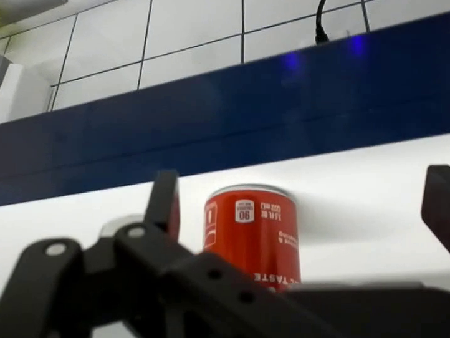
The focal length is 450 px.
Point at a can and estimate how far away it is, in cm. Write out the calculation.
Position in the image: (252, 232)
Endpoints: (203, 237), (298, 237)
Span in pixels = 298 − 203 = 95 px
Actual span ≈ 5.4 cm
Distance from the camera = focal length × actual span / span in pixels = 450 × 5.4 / 95 = 25.6 cm
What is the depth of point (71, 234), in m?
0.353
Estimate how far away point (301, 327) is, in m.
0.074
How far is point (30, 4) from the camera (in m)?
1.026
